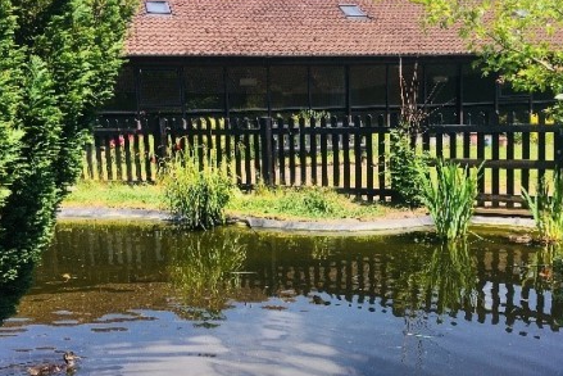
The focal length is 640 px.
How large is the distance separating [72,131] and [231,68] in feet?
54.3

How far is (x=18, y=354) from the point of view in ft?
14.8

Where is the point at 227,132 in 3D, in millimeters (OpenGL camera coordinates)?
(-915, 942, -10936)

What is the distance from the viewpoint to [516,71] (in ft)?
10.4

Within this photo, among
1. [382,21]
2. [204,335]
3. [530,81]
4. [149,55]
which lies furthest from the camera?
[382,21]

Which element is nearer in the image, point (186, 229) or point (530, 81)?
point (530, 81)

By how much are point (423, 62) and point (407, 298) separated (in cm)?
1545

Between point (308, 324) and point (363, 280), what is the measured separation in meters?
1.29

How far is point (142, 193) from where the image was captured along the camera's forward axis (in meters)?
10.9

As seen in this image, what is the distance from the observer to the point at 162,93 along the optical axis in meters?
20.1

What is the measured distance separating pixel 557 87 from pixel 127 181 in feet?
33.8

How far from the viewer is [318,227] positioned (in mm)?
8234

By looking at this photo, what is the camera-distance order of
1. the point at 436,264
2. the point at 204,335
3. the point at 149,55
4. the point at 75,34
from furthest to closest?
the point at 149,55 > the point at 436,264 > the point at 204,335 > the point at 75,34

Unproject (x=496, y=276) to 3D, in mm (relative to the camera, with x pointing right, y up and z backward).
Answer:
(2040, -839, -5941)

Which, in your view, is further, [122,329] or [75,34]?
[122,329]

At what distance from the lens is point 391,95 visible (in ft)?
68.9

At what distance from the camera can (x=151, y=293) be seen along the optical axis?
5.96 metres

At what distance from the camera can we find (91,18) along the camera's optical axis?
163 inches

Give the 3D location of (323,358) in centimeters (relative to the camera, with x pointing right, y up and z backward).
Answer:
(28, -114, -426)

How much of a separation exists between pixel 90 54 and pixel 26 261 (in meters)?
1.30

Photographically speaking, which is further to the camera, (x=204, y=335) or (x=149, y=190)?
(x=149, y=190)

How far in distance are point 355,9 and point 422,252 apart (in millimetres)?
17002

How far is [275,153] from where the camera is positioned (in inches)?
417
